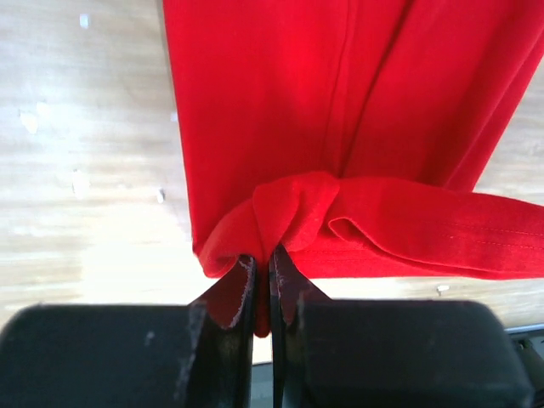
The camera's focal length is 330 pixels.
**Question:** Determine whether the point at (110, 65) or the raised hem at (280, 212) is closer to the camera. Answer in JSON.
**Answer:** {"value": "raised hem at (280, 212)"}

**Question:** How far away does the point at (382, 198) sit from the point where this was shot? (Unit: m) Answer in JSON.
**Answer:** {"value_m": 0.166}

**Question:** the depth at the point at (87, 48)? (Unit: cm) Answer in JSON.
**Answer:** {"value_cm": 16.0}

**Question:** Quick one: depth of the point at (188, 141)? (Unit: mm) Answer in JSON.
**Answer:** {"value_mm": 192}

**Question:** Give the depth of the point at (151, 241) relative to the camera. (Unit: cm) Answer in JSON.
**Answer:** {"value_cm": 23.4}

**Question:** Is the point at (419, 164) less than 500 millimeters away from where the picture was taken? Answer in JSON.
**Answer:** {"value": true}

